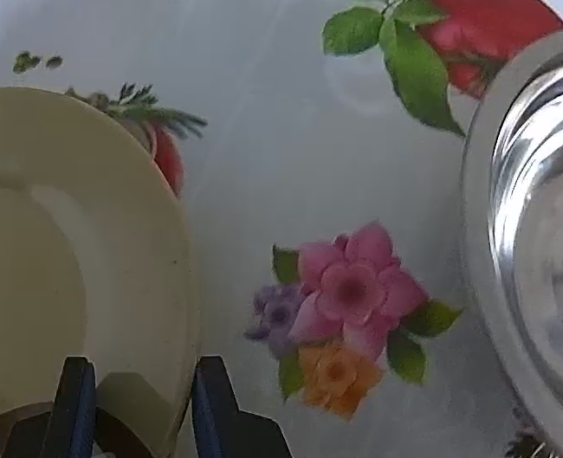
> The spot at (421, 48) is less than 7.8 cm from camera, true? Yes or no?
no
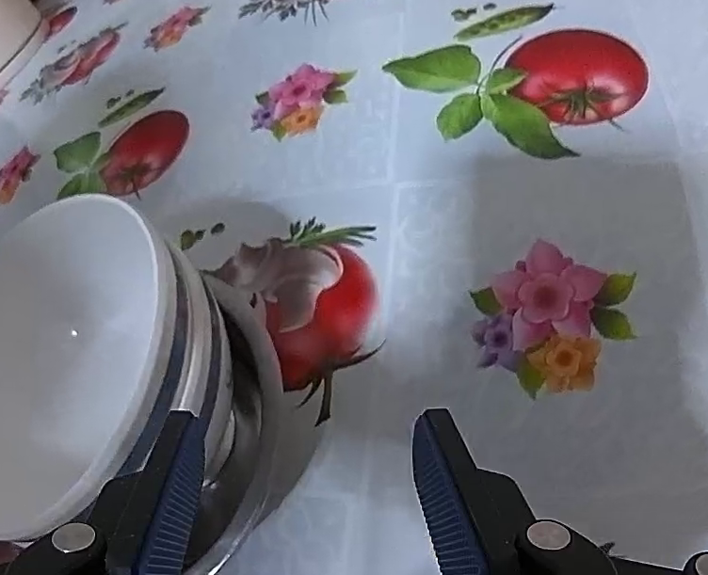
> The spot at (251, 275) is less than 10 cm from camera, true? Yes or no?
no
